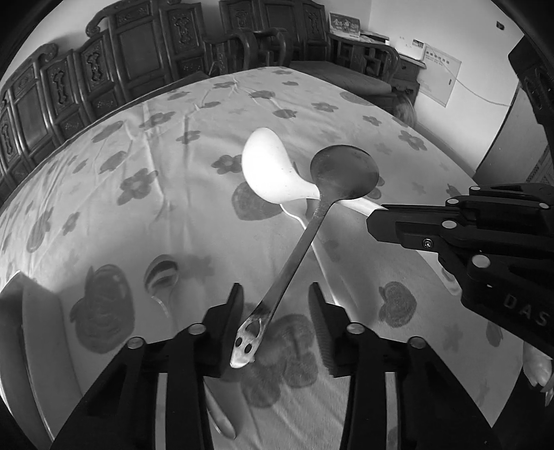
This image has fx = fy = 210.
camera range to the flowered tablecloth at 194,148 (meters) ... 0.230
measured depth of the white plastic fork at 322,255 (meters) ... 0.155
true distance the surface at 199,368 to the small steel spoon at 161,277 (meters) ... 0.103
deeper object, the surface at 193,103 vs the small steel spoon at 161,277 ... surface at 193,103
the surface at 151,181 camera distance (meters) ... 0.199
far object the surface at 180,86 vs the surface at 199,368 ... surface at 180,86
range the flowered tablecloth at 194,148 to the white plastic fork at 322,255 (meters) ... 0.195
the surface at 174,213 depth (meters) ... 0.175
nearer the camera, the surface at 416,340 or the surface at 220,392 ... surface at 416,340
